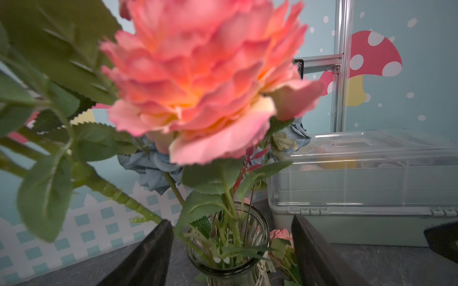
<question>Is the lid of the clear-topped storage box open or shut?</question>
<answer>The lid of the storage box is shut.</answer>
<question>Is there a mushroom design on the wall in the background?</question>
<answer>Yes, there is a mushroom with a spotted cap on the wall.</answer>
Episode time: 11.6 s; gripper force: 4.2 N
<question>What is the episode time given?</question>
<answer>The episode time is 11.6 s.</answer>
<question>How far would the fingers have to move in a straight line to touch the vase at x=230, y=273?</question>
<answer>The vase at x=230, y=273 is 9.2 centimeters away.</answer>
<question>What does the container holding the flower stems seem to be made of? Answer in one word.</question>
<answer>Glass</answer>
